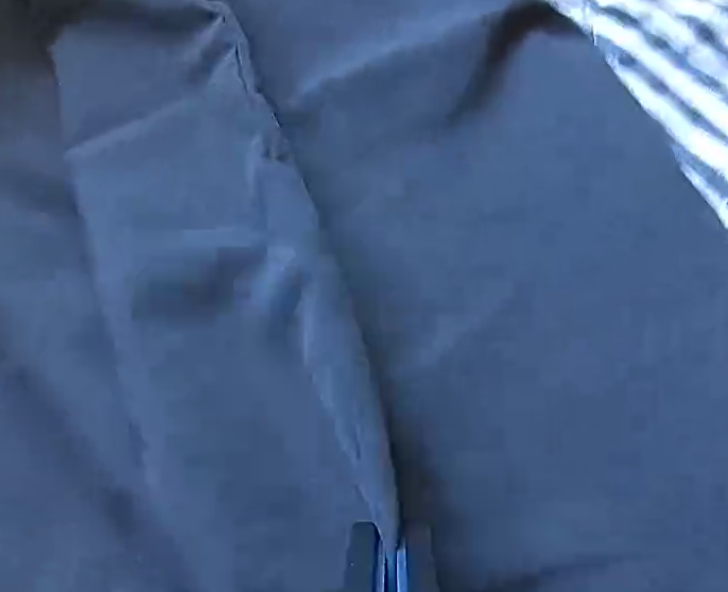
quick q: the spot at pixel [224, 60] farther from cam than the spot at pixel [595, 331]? Yes
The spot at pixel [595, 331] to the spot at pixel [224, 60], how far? About 5.3 inches
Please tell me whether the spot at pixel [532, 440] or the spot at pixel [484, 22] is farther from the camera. The spot at pixel [484, 22]
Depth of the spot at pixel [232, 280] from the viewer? About 6.3 inches
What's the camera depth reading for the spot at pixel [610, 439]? About 5.6 inches
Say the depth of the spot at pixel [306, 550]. About 5.2 inches
